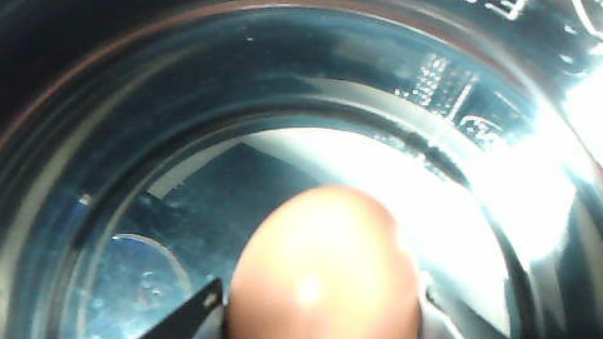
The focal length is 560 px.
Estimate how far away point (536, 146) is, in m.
0.163
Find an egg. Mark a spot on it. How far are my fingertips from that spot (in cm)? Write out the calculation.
Where the fingertips would meet: at (322, 293), depth ≈ 13.4 cm
Egg: at (322, 308), depth ≈ 10.4 cm
Ahead = object depth - fingertip depth = 10.4 - 13.4 = -3.0 cm
Right of the fingertips ≈ 0.0 cm
Down from the fingertips ≈ -0.3 cm
Straight-line distance = √(ahead² + right² + down²) = √((-3.0)² + 0.0² + (-0.3)²) = 3.0 cm
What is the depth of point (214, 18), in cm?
16.5
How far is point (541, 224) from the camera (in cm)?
17.1
